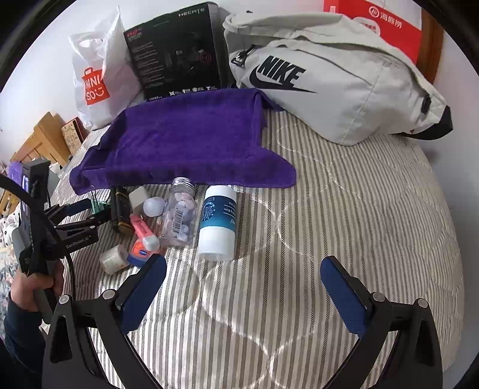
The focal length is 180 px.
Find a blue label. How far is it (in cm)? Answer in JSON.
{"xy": [218, 208], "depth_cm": 18.1}
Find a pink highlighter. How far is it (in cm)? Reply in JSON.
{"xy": [148, 238], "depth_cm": 17.1}
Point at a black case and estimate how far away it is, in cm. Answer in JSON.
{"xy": [180, 54], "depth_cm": 28.8}
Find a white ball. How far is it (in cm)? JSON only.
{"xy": [153, 206], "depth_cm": 19.8}
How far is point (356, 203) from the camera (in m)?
0.207
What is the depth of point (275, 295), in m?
0.163
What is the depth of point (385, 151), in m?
0.252
